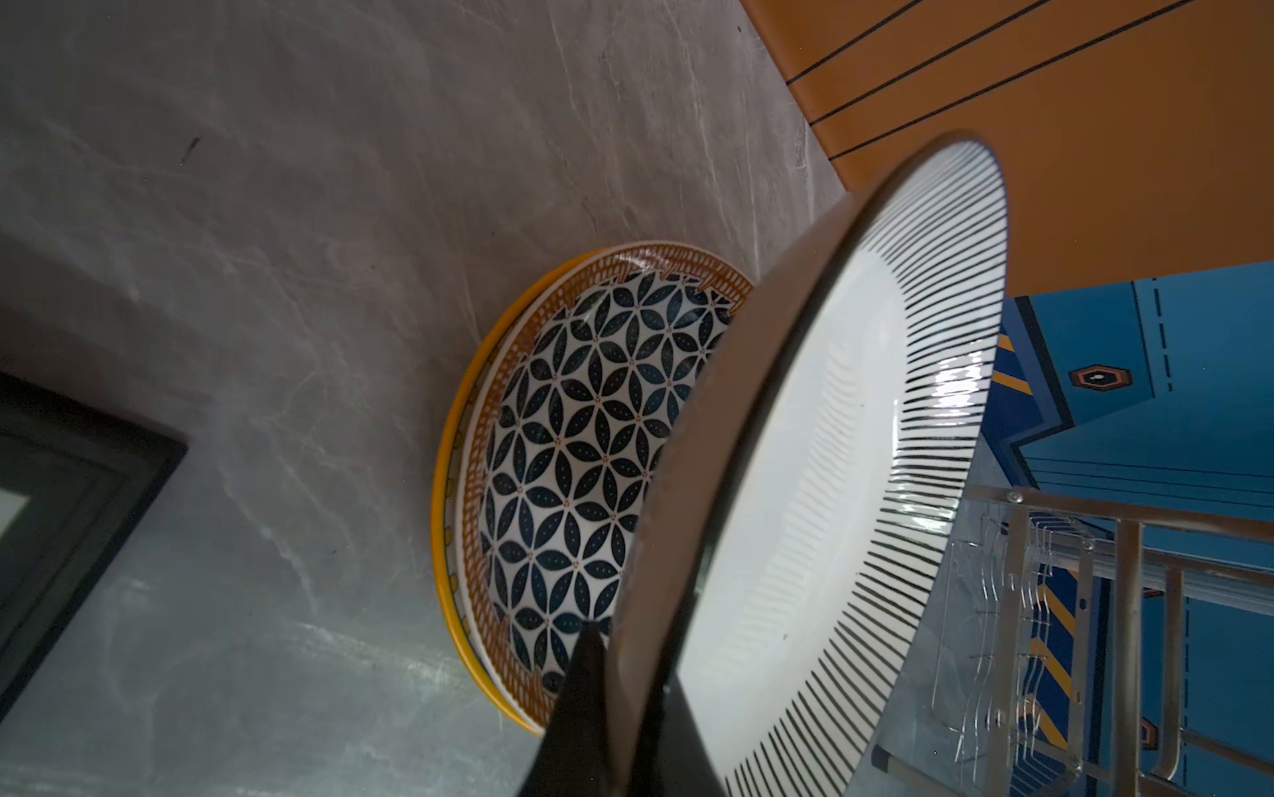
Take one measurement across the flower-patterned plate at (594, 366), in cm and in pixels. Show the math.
Real span: about 15.8 cm
Edge pixels: (478, 661), (651, 243)
Span in the image = sqrt((651 - 478)^2 + (661 - 243)^2) = 452 px
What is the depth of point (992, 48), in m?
0.282
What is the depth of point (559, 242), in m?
0.215
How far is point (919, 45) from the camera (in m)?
0.297
